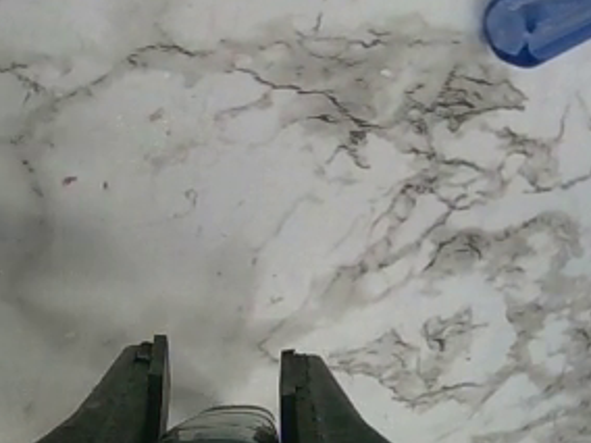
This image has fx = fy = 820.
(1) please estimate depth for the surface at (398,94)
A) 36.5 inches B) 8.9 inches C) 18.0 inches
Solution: B
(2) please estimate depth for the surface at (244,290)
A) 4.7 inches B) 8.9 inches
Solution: B
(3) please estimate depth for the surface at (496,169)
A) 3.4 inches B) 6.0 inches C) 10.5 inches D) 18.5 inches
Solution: C
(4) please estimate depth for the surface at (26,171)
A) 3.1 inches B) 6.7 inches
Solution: B
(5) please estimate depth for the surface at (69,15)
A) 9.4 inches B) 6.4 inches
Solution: B
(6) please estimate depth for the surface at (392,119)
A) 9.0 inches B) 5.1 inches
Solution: A
